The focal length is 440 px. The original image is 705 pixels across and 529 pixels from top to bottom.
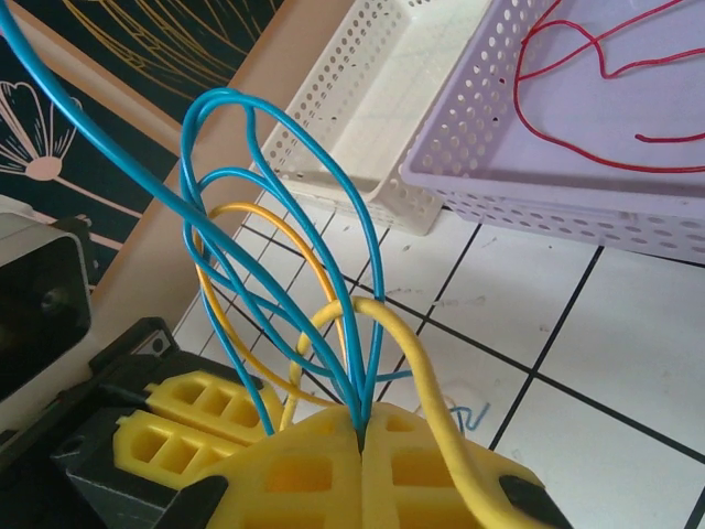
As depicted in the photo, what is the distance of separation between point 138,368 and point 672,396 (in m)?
0.260

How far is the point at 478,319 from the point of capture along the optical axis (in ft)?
1.072

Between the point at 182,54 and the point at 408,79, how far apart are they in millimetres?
345

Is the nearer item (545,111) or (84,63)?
(545,111)

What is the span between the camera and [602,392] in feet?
0.823

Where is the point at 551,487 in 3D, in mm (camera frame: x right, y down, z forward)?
(114, 125, 246)

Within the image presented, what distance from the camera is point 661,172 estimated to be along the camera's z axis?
0.282 m

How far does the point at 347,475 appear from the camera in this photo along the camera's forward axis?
64 millimetres

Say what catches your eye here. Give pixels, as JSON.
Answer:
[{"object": "blue cables", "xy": [373, 238]}]

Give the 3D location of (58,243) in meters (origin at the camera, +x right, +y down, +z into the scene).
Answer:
(-0.088, -0.008, 0.130)

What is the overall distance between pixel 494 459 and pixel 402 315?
31.0 centimetres

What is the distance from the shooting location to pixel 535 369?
282 mm

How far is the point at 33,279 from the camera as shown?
124 mm

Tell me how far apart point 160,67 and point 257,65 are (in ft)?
0.490

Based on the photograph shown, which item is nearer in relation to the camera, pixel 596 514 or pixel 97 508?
pixel 97 508

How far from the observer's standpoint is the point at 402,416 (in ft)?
0.274

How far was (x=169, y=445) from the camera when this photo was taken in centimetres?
13.2

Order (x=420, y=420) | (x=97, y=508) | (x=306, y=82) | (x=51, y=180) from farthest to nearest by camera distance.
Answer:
(x=51, y=180) → (x=306, y=82) → (x=97, y=508) → (x=420, y=420)
